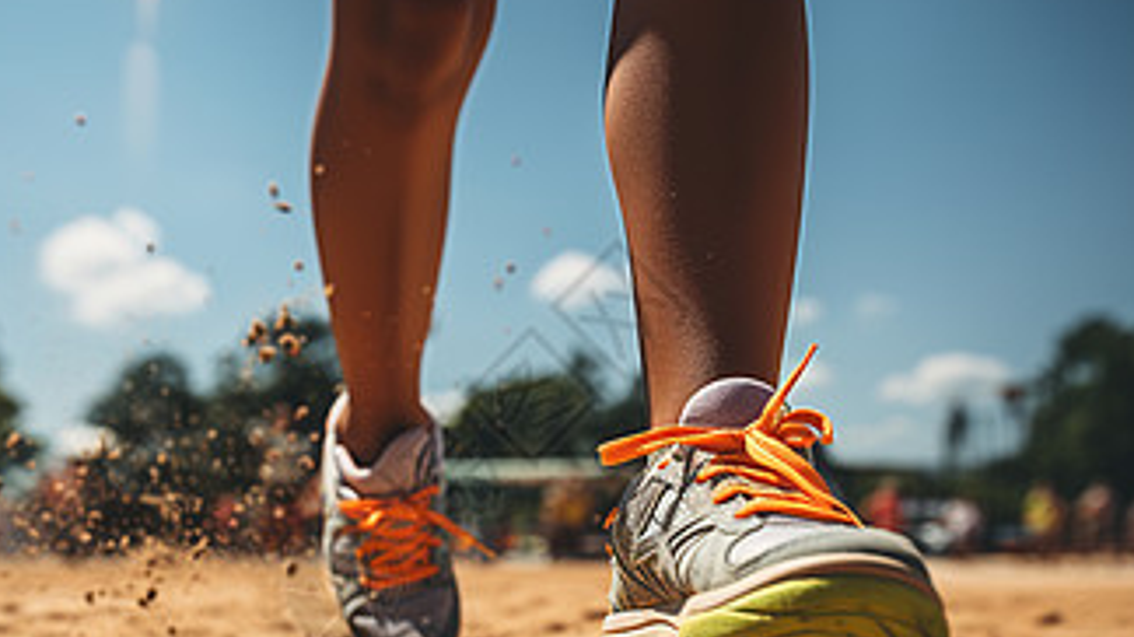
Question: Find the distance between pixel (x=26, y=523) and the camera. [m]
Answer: 0.985 m.

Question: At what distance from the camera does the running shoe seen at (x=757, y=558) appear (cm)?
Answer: 47.5 cm.

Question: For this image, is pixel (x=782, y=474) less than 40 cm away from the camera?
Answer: No.

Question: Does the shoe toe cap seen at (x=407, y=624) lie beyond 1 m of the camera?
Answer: No.

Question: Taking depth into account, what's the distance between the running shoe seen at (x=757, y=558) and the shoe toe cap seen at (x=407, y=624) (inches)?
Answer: 15.7 in.

